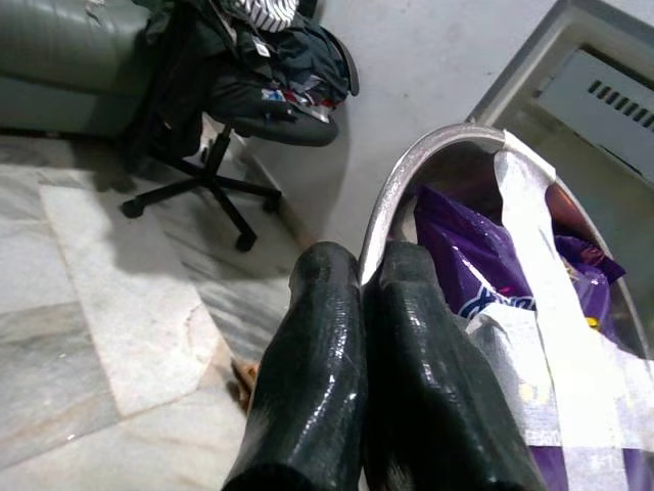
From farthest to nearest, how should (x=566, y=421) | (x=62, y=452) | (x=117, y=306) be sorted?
(x=117, y=306)
(x=62, y=452)
(x=566, y=421)

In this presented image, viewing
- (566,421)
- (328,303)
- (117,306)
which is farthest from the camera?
(117,306)

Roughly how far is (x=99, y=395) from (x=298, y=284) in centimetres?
90.5

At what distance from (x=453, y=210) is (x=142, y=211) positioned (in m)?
1.223

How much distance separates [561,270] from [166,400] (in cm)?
90.6

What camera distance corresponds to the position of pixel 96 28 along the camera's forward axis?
1.053 meters

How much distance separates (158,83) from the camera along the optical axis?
0.981m

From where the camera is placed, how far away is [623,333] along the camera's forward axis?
0.562 feet

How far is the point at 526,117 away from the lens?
2.327 feet

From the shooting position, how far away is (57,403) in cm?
76.9

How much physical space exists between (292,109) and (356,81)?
0.278 metres

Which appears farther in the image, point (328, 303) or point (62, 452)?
point (62, 452)

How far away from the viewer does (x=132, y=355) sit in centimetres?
90.1

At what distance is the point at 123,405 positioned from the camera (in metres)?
0.821

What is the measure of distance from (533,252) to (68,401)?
904mm

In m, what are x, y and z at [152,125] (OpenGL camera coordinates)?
(-0.432, 0.289, -1.023)

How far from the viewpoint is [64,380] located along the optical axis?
31.59 inches

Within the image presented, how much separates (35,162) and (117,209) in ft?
0.833

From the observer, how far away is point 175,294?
3.537ft

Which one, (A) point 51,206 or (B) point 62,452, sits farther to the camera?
(A) point 51,206

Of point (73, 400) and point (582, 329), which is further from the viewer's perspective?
point (73, 400)

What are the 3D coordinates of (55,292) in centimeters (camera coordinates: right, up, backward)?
(-60.4, -11.1, -91.7)

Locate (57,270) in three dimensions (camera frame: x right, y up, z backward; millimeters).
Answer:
(-624, -66, -954)
